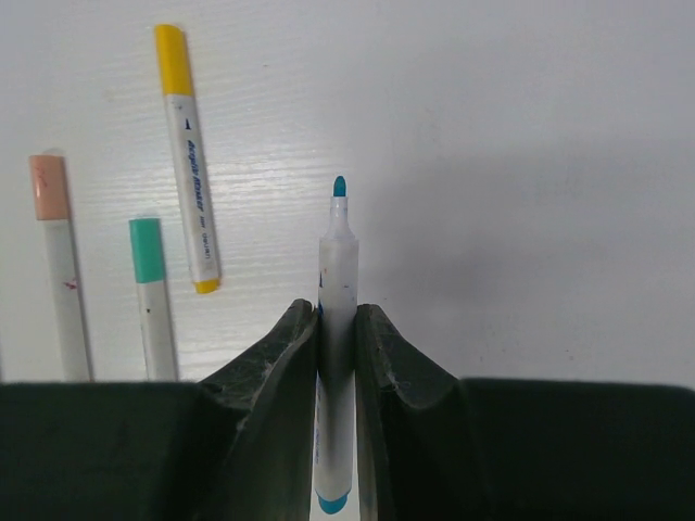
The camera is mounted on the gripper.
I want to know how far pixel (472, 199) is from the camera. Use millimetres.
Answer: The depth is 206 mm.
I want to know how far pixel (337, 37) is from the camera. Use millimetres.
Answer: The depth is 196 mm.
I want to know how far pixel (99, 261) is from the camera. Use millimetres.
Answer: The depth is 211 mm.
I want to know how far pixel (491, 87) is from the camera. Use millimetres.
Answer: The depth is 198 mm.
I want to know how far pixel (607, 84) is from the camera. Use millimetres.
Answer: The depth is 198 mm.
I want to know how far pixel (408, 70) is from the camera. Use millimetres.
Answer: The depth is 197 mm.
